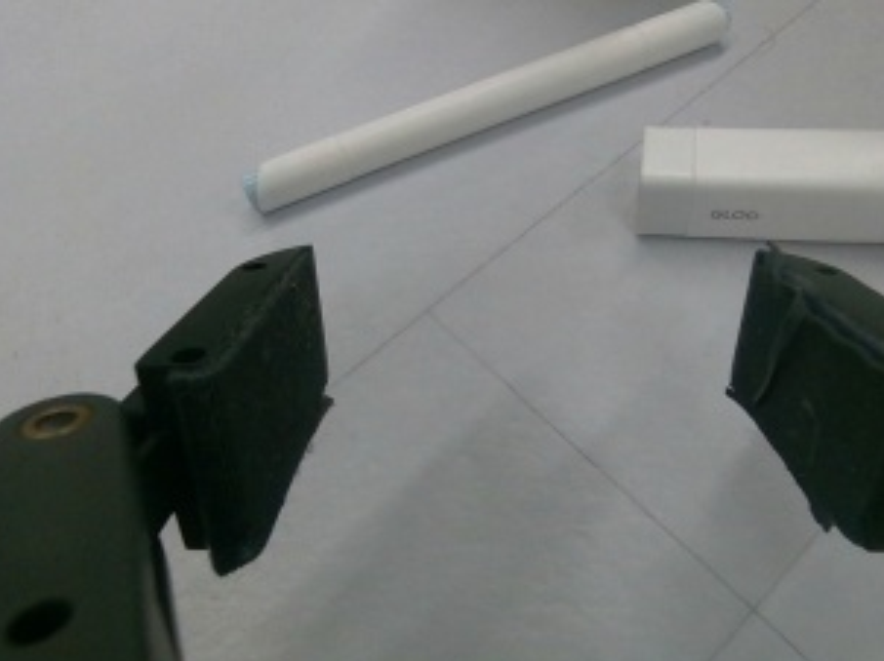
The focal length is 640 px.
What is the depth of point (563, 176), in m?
0.170
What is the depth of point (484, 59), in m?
0.200
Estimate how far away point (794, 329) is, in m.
0.091
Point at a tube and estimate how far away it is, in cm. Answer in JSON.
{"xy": [870, 185], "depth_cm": 13.3}
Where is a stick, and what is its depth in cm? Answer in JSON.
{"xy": [484, 100], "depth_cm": 17.6}
